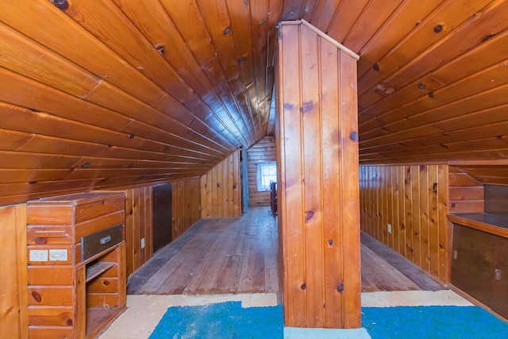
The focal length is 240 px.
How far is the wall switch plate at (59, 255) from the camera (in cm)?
134.4
